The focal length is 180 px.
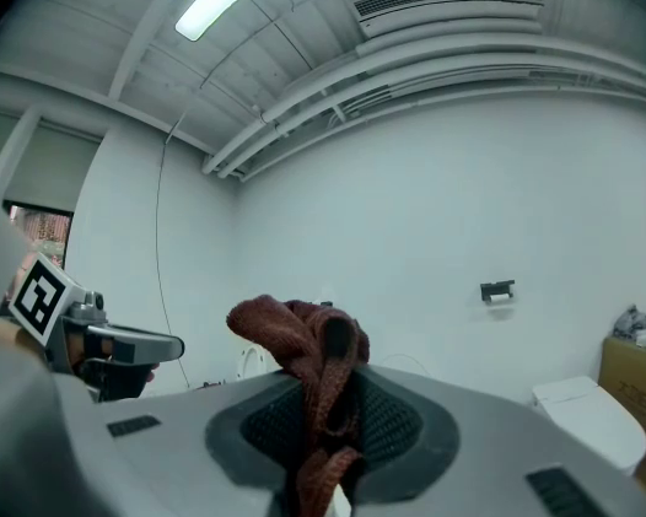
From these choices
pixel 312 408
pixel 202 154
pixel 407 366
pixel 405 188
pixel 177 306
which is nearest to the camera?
pixel 312 408

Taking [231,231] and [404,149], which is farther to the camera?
[231,231]

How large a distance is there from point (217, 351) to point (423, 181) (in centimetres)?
225.2

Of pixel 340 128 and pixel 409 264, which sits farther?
pixel 340 128

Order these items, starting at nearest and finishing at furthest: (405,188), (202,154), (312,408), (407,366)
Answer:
(312,408), (407,366), (405,188), (202,154)

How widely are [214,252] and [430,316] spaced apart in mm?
1986

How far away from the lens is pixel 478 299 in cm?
83.6

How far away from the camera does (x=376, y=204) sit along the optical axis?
49.07 inches

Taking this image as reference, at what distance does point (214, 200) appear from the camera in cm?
187.8

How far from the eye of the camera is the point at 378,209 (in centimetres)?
122.9

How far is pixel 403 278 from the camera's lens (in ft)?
3.544

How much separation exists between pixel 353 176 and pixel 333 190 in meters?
0.192

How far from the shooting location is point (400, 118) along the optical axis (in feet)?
4.078

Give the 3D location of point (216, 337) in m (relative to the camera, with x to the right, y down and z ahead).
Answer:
(-1.049, 0.753, 1.591)

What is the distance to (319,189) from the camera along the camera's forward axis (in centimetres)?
152.2

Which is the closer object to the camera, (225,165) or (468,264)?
(468,264)

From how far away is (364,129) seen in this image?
1401mm

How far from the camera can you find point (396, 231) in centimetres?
114.8

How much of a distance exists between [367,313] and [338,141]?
1453 millimetres

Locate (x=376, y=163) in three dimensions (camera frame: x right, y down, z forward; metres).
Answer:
(0.393, -0.714, 1.292)

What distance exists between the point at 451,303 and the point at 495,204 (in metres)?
0.663

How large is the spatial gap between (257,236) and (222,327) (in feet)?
3.233

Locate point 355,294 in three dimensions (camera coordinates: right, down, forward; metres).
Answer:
(0.220, 0.240, 1.225)
